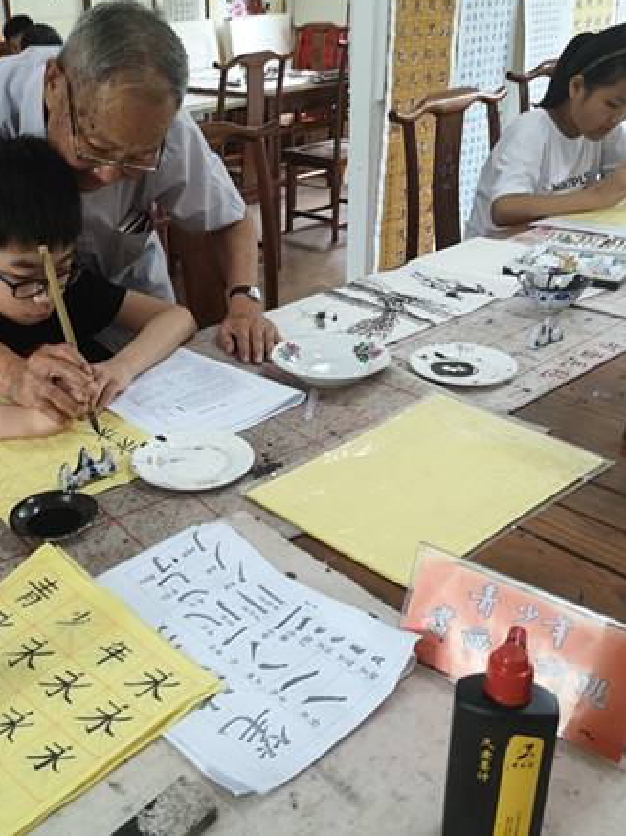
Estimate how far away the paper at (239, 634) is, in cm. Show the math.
Endpoints: (95, 579), (353, 731)
Physical size ~ 28.2 cm
Apparent size = sqrt((353 - 95)**2 + (731 - 579)**2) = 299 px
Focal length ~ 890 px
Distance = focal length * physical size / apparent size = 890 * 28.2 / 299 = 83.9 cm
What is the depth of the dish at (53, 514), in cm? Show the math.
Endpoints: (8, 522), (98, 511)
Physical size ~ 10.2 cm
Apparent size = sqrt((98 - 8)**2 + (522 - 511)**2) = 91 px
Distance = focal length * physical size / apparent size = 890 * 10.2 / 91 = 99.8 cm
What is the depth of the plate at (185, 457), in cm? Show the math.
Endpoints: (131, 459), (255, 459)
Physical size ~ 15.2 cm
Apparent size = 255 - 131 = 124 px
Distance = focal length * physical size / apparent size = 890 * 15.2 / 124 = 109.1 cm
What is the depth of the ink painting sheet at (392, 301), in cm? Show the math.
Endpoints: (283, 339), (480, 278)
Physical size ~ 38.2 cm
Apparent size = sqrt((480 - 283)**2 + (339 - 278)**2) = 206 px
Distance = focal length * physical size / apparent size = 890 * 38.2 / 206 = 165.0 cm
